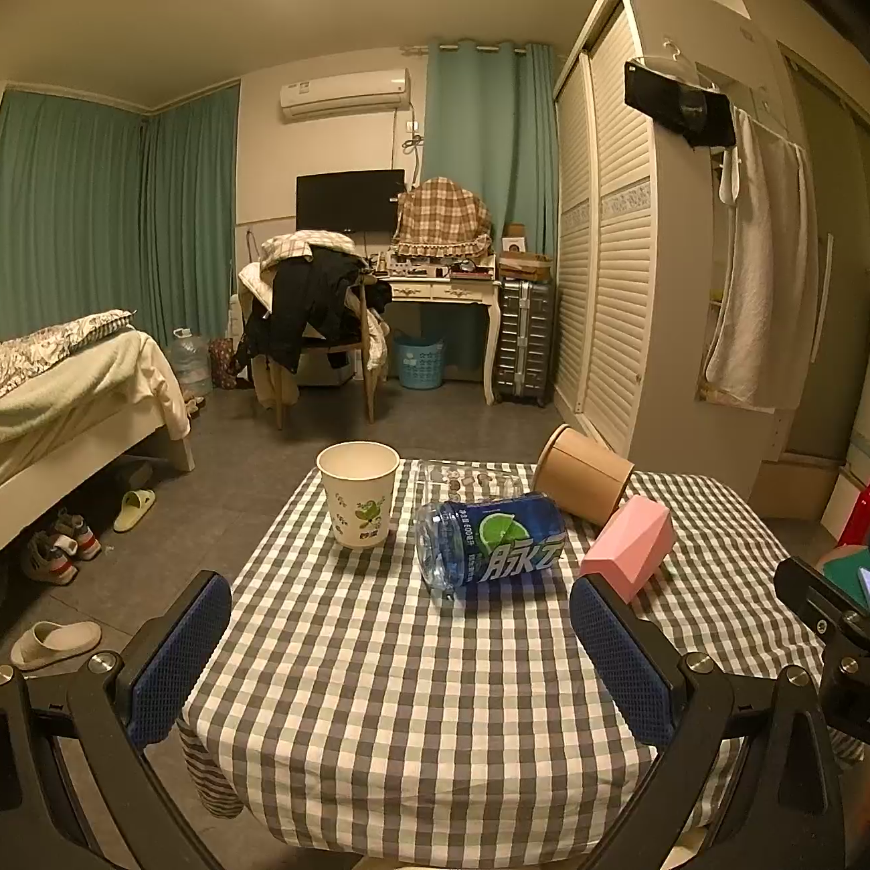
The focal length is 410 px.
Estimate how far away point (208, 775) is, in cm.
19.9
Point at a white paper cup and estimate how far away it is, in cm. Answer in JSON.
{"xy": [359, 494], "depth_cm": 33.0}
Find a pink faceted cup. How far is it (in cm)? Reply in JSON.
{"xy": [628, 557], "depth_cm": 26.7}
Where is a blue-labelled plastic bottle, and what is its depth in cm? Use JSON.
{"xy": [492, 544], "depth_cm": 28.8}
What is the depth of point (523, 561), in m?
0.30
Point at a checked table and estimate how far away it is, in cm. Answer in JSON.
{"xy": [415, 703], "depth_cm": 22.1}
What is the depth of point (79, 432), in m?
0.93
